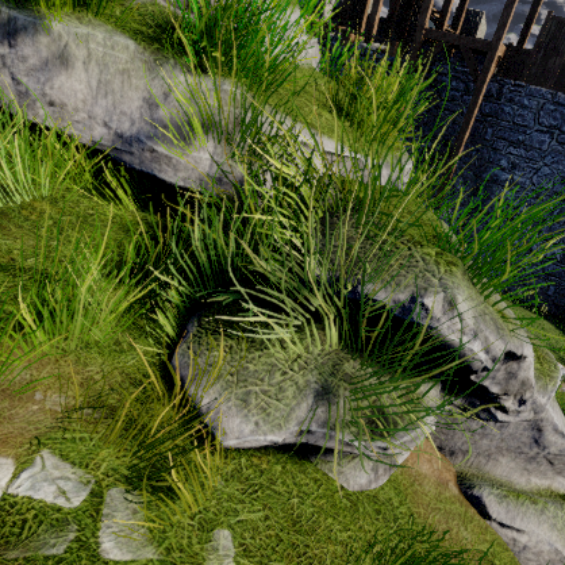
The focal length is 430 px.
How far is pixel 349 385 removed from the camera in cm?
228

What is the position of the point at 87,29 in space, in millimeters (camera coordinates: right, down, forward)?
(-1236, -1596, 3103)

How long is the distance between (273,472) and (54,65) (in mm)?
2877

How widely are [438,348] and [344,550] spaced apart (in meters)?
1.16

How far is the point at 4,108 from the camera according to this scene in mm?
2957

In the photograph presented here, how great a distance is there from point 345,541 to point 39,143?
318cm

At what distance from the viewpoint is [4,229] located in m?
2.70

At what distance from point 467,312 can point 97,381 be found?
1797 millimetres

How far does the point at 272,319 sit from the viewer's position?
7.35 ft

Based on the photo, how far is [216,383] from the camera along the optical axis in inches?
87.0

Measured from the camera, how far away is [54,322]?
7.70ft

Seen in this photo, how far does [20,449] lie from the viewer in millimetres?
1783

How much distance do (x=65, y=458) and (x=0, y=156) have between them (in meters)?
2.03

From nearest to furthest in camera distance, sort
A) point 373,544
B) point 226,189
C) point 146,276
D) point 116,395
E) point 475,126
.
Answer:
point 373,544 < point 116,395 < point 146,276 < point 226,189 < point 475,126

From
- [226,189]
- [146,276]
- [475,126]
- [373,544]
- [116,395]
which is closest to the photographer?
[373,544]

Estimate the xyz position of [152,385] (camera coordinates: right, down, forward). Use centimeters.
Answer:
(-69, 56, 231)

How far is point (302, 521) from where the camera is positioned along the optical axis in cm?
208

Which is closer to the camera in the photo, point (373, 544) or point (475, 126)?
point (373, 544)

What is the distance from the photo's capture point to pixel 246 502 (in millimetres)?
2022

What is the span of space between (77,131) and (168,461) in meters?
2.31

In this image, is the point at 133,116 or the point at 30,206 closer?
the point at 30,206

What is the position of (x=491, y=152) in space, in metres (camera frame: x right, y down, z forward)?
(8.69, -5.30, 17.99)

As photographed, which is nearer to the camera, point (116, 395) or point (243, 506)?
point (243, 506)
